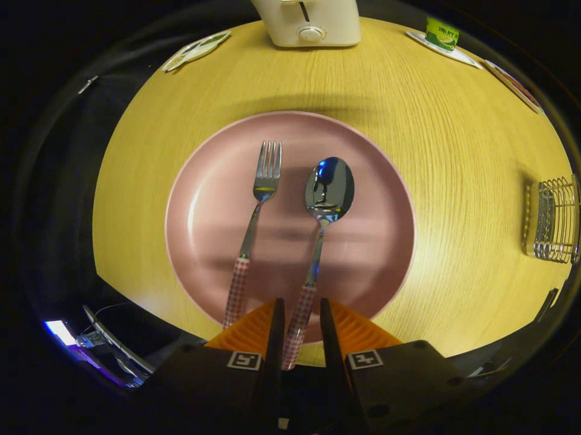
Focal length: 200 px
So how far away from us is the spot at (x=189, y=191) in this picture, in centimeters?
17.6 centimeters

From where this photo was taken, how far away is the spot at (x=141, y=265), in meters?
0.213 meters

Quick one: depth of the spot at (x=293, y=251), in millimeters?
162 millimeters

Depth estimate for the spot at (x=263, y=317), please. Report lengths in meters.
0.112 meters

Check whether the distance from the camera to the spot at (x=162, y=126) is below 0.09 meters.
No

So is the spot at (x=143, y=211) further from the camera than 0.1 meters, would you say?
Yes

